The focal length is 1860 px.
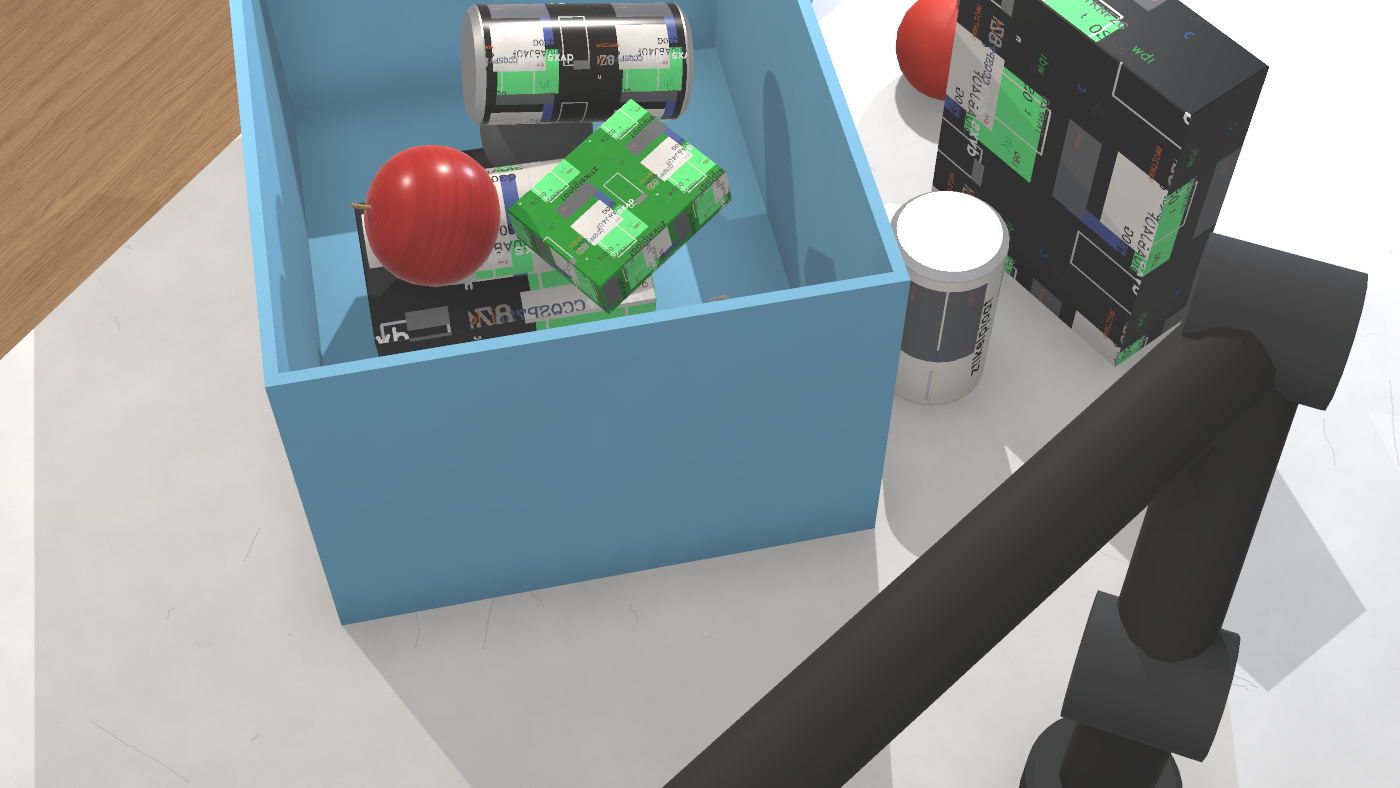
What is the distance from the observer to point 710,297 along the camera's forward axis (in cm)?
114.2

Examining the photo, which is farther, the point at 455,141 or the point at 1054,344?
the point at 455,141

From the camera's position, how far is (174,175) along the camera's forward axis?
2177 millimetres

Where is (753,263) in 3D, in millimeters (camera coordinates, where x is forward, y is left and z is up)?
(1158, -33, 81)

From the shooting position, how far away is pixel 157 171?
7.154 feet

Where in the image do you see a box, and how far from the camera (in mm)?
[620,205], 972 mm

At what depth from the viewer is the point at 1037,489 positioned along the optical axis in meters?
0.725

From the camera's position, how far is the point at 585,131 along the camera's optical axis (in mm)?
1088

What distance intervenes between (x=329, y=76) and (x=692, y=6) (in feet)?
0.799

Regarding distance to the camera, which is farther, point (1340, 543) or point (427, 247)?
point (1340, 543)

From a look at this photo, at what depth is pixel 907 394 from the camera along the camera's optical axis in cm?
109.1

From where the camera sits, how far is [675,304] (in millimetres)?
1139

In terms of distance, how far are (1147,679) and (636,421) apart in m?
0.274

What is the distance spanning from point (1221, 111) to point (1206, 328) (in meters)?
0.254

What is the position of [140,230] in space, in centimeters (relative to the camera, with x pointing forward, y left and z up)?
(117.8, 35.4, 10.4)

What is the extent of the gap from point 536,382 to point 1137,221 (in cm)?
36.2

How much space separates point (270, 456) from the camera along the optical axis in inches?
42.40

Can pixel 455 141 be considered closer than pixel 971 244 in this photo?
No
